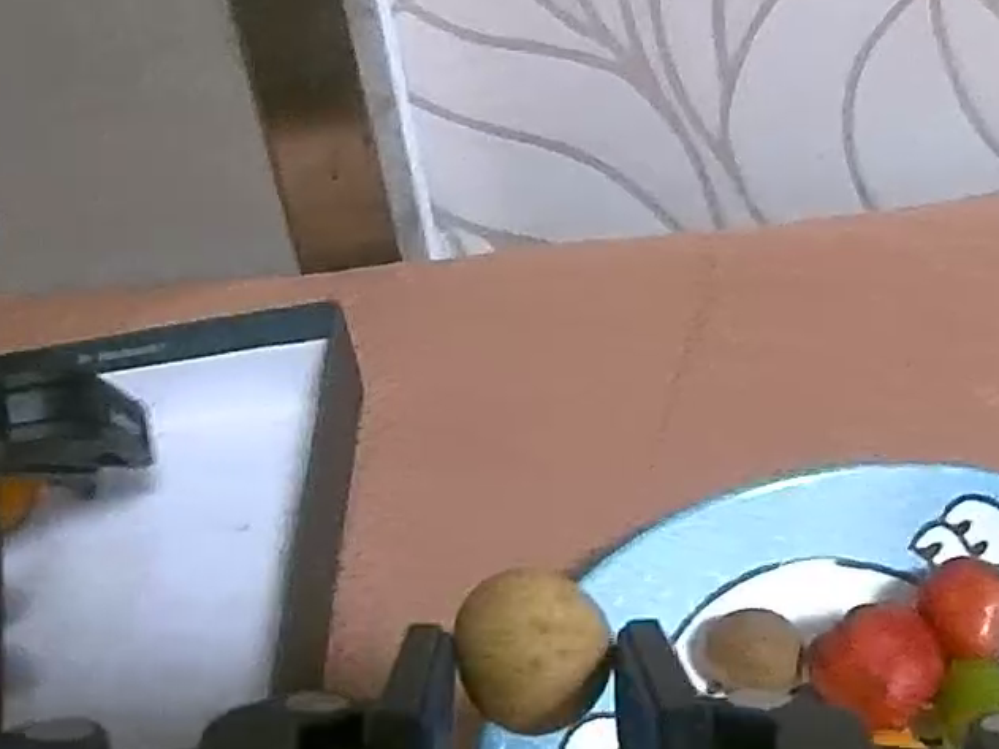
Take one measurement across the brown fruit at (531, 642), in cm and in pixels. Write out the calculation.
True span ≈ 1.9 cm
Edge pixels: (513, 568), (554, 730)
Span in pixels = √((554 - 513)² + (730 - 568)²) = 167 px
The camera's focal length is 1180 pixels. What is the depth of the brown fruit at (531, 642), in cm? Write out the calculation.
Distance from the camera = focal length × true span / span in pixels = 1180 × 1.9 / 167 = 13.4 cm
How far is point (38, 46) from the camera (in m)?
0.529
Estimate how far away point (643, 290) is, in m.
0.478
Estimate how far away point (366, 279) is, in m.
0.519
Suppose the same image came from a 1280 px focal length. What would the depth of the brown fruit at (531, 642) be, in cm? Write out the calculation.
Distance from the camera = focal length × true span / span in pixels = 1280 × 1.9 / 167 = 14.6 cm
